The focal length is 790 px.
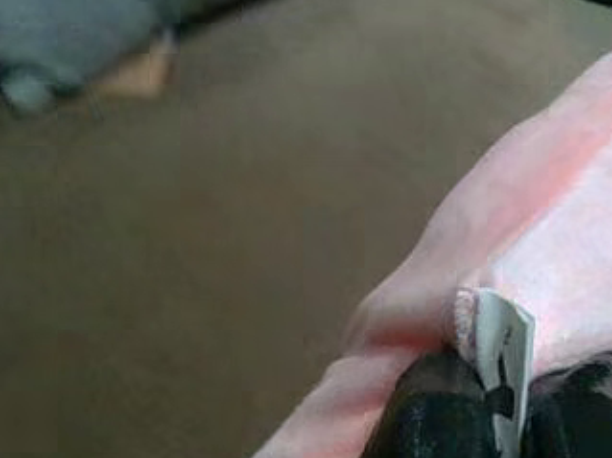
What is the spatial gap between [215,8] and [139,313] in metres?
0.266

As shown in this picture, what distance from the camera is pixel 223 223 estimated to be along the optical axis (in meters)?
0.403

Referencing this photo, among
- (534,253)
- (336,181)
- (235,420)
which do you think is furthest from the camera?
(336,181)

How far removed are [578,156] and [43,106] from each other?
15.51 inches

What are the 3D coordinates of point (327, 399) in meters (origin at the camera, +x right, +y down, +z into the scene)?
(0.003, 0.025, 0.116)

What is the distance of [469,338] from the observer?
87mm

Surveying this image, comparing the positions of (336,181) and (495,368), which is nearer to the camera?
(495,368)

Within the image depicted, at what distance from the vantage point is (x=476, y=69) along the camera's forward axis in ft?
1.709

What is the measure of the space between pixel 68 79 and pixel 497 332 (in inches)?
17.50

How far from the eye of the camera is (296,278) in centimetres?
38.3

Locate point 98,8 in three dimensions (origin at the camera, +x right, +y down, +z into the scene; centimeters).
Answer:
(-11.4, -12.3, 47.9)

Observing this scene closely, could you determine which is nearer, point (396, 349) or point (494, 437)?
point (494, 437)

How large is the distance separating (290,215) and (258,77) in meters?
0.122

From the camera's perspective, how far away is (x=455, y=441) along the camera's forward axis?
69 mm

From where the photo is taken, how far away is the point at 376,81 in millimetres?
495

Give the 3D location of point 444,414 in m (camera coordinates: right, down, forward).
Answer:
(0.013, 0.018, 0.072)

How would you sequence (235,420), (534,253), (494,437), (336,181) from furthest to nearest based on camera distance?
(336,181) → (235,420) → (534,253) → (494,437)

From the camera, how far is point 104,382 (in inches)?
13.48

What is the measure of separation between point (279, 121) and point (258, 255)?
103 millimetres

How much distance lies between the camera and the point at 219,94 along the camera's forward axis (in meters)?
0.480

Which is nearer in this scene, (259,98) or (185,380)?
(185,380)

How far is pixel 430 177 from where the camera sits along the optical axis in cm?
43.9
